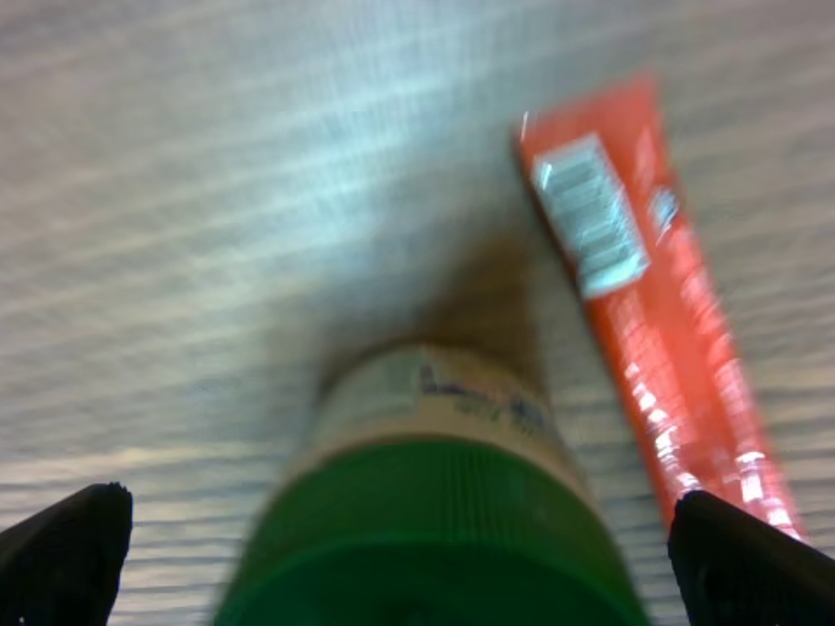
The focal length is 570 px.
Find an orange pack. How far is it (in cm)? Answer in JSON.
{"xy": [595, 166], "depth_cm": 12.6}
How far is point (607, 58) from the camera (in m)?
0.13
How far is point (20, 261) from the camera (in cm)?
14.7
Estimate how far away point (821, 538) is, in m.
0.15
